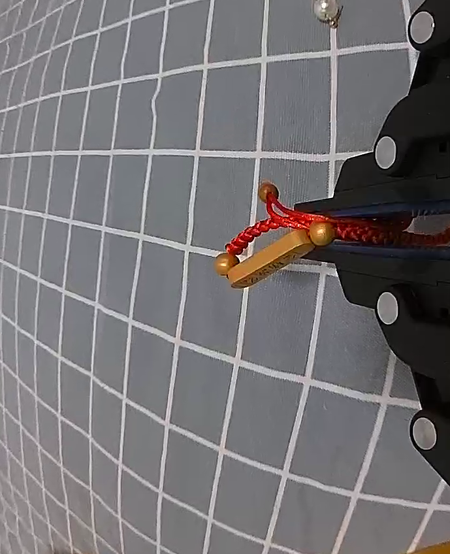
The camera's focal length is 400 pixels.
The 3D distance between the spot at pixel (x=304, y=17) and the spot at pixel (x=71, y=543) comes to 448 millimeters.
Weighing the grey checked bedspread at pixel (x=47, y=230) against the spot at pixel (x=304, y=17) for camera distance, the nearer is the spot at pixel (x=304, y=17).
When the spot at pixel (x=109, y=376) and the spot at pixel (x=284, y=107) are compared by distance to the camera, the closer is the spot at pixel (x=284, y=107).
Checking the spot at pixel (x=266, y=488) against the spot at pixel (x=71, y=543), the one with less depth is the spot at pixel (x=266, y=488).
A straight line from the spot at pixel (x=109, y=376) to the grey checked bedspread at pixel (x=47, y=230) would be 125 millimeters long.
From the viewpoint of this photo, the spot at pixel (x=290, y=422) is 178 millimeters away.
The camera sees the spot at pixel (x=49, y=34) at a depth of 303 millimeters.
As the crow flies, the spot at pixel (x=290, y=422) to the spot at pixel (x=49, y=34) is 376 millimeters.
